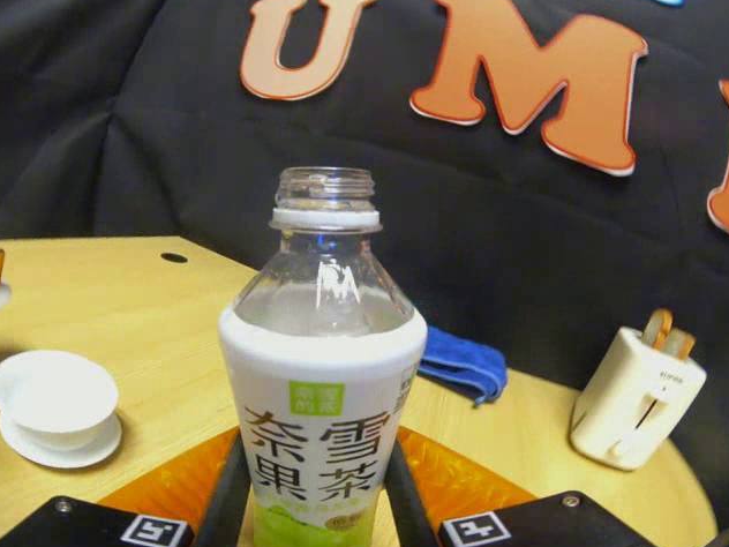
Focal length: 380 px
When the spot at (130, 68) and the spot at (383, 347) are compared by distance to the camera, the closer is the spot at (383, 347).
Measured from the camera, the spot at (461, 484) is 90 millimeters away.
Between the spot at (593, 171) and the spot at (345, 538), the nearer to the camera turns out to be the spot at (345, 538).
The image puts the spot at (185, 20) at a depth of 597 millimeters.
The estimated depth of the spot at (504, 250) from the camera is 492 millimeters.
